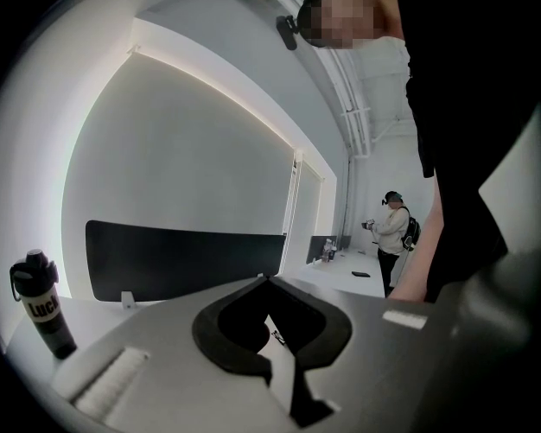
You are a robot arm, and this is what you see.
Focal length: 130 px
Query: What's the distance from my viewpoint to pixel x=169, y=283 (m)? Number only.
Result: 0.33
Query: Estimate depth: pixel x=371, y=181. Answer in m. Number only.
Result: 2.63
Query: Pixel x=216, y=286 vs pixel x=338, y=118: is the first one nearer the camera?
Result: yes
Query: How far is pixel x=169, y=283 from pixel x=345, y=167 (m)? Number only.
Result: 3.03
